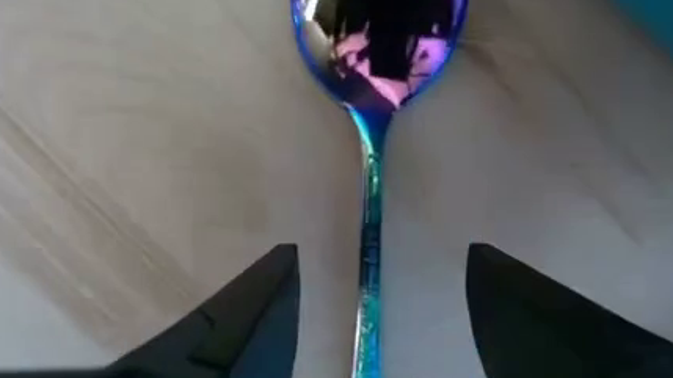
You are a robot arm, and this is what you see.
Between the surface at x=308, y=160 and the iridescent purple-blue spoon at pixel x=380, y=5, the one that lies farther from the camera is the surface at x=308, y=160.
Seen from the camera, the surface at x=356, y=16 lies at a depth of 100 mm.
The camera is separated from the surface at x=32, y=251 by 123 mm.
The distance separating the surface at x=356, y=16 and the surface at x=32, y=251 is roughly 94 mm.
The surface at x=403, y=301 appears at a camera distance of 128 mm.
